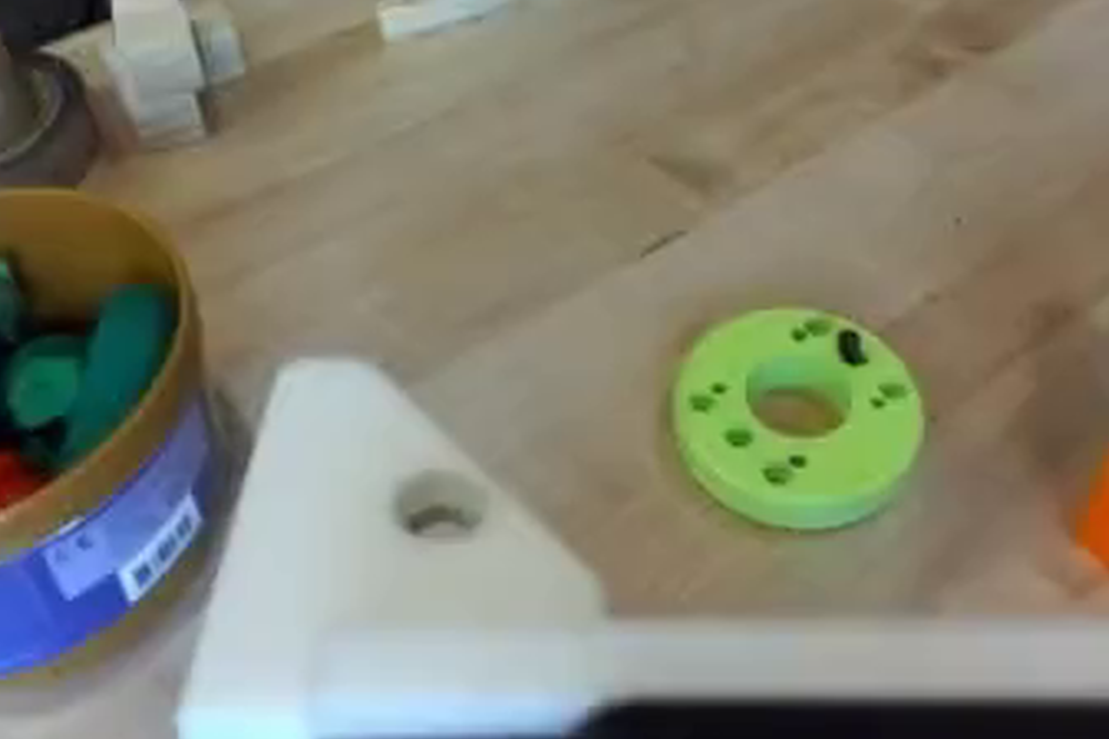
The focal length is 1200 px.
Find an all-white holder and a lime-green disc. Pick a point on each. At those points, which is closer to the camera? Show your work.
All-white holder: at (434, 4), depth ≈ 63.8 cm
Lime-green disc: at (806, 476), depth ≈ 40.9 cm
Comparison: 40.9 < 63.8
Closer: lime-green disc
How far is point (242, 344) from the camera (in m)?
0.48
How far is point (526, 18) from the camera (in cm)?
64.9
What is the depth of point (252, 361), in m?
0.48
